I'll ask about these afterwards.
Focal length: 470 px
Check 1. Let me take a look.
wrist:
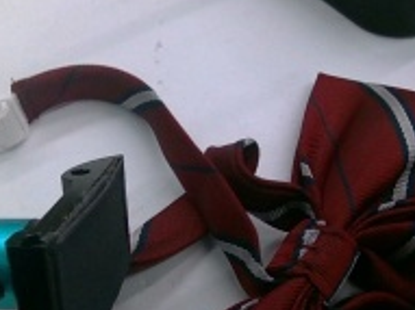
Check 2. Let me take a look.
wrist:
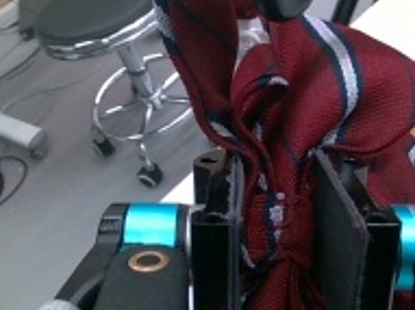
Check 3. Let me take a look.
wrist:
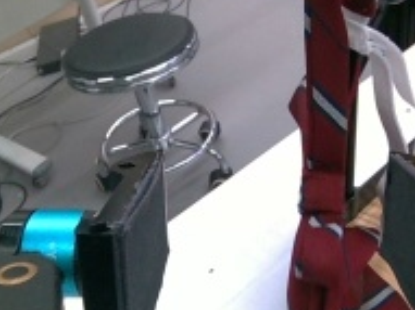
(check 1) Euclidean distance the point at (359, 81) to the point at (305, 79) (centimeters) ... 2
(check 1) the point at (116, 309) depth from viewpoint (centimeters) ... 11
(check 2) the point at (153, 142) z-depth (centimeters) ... 131
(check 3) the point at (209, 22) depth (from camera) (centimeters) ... 211
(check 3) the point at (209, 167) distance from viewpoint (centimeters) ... 132
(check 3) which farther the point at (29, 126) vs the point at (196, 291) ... point at (29, 126)
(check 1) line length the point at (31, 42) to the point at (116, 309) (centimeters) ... 10
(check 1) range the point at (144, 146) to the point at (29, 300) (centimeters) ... 8
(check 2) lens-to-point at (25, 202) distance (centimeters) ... 134
